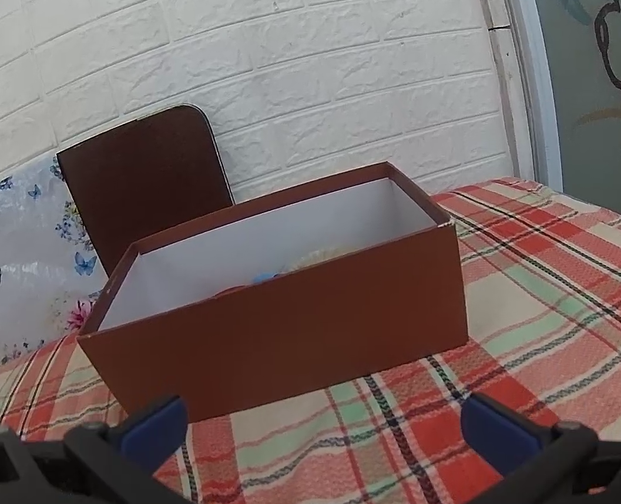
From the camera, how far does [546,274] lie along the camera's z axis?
1.176 ft

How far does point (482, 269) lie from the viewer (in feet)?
1.31

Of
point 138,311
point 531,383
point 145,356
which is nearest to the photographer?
point 531,383

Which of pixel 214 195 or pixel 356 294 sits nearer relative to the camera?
pixel 356 294

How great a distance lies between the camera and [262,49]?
54.9cm

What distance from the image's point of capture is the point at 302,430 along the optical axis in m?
0.28

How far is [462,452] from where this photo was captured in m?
0.21

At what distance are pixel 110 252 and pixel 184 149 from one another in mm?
169

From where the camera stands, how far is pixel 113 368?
0.941 feet

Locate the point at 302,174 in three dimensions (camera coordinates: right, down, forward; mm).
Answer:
(-12, -109, 613)

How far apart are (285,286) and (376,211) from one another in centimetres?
20.1

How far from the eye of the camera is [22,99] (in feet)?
1.58

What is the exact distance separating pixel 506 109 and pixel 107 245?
2.126 ft

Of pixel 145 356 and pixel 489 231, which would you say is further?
pixel 489 231

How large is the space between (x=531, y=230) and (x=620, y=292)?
0.15 metres

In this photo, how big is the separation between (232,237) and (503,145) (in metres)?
0.50

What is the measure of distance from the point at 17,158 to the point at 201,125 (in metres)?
0.27

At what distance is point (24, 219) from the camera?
1.659ft

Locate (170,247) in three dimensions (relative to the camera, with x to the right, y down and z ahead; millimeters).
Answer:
(-144, -6, 437)

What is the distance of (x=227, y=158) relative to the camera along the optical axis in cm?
58.1

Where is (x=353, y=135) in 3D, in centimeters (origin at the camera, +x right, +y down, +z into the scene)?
(6.1, -16.9, 61.5)

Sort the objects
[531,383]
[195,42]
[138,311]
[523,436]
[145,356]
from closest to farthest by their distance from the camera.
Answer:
[523,436]
[531,383]
[145,356]
[138,311]
[195,42]

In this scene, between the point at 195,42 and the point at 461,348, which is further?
the point at 195,42
